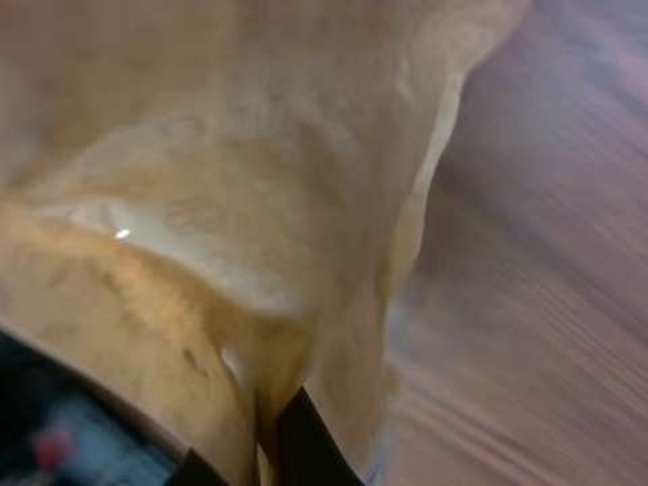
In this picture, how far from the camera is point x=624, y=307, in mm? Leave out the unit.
207
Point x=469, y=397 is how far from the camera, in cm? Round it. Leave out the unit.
25
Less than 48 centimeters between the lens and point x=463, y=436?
yes
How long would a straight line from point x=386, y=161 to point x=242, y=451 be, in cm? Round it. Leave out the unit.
17
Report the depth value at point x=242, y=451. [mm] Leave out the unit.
63
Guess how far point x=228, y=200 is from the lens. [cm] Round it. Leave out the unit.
24
